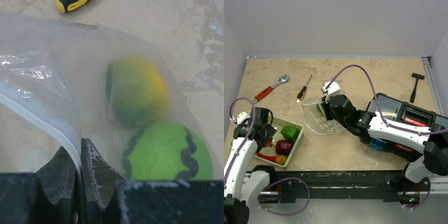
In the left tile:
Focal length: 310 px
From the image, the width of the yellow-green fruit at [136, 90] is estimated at 7.0 centimeters.
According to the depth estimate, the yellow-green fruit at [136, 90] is 35.9 centimeters from the camera.
